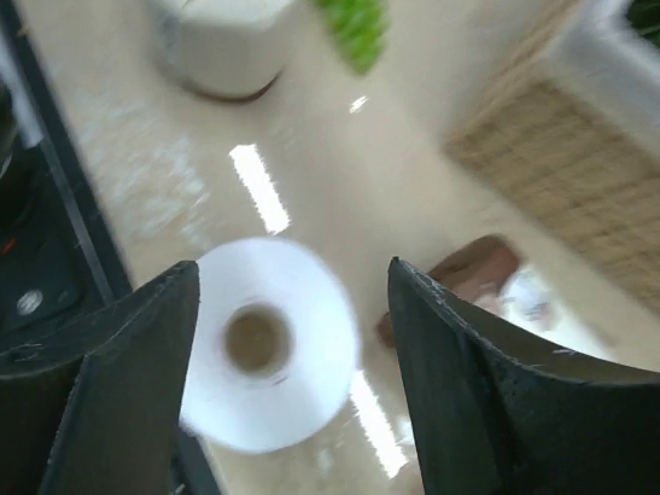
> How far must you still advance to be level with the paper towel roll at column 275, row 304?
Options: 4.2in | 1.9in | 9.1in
1.9in
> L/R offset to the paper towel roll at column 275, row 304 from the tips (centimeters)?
Left by 1.1cm.
